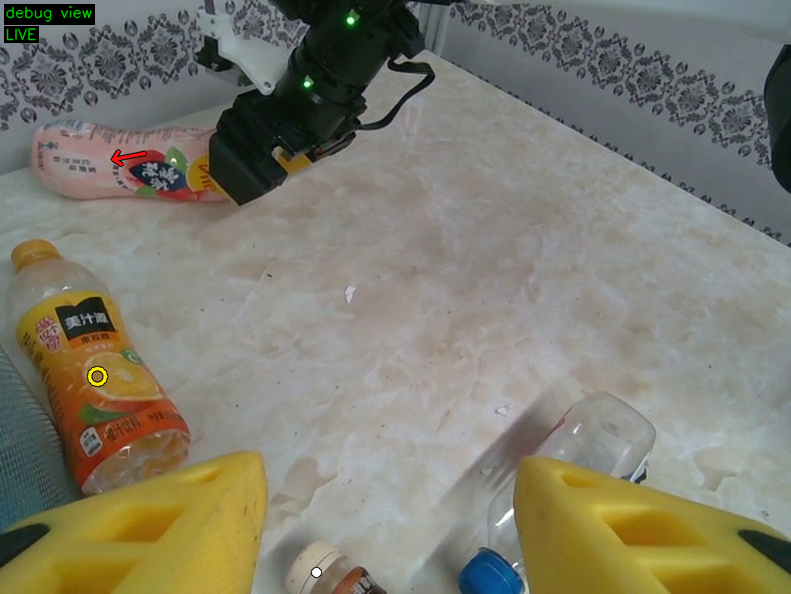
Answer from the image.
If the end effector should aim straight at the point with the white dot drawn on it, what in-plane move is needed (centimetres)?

left 3.9 and down 17.3

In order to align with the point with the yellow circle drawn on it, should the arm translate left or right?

left

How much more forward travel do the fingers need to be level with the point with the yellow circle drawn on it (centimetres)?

16.5

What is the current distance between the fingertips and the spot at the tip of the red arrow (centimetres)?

44.2

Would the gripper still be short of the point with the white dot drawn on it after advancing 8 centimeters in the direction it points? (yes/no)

yes

